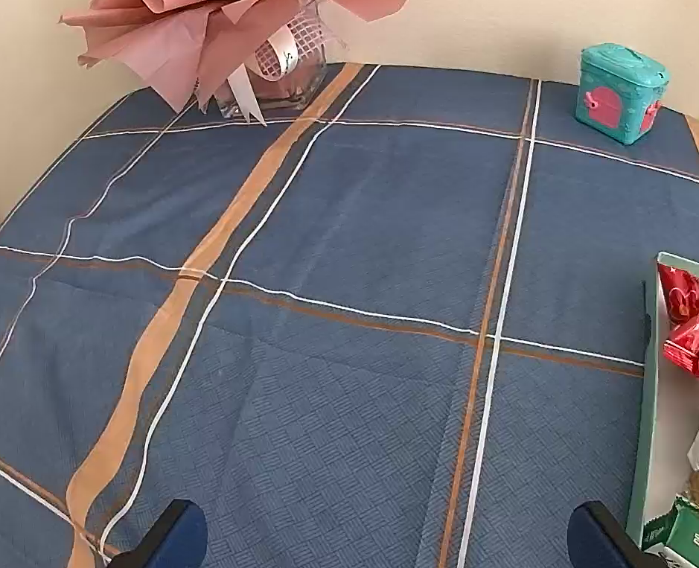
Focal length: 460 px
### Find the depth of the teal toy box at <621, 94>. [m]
~0.358 metres

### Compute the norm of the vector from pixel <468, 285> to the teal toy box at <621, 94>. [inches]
~10.6 inches

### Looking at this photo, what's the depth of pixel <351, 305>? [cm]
~30.1 centimetres

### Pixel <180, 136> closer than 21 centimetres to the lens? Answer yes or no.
no

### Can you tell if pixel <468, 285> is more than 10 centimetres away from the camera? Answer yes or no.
yes

